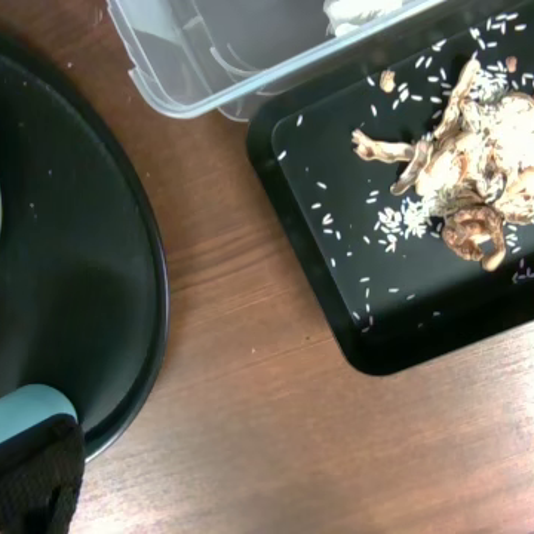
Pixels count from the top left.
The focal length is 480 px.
Measured from the fingertips, the blue cup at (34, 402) is 0.33 m away.
Measured along the approach axis, the fingertips are short of the round black tray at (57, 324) by 0.24 m.
In the photo, the round black tray is found to the left of the gripper.
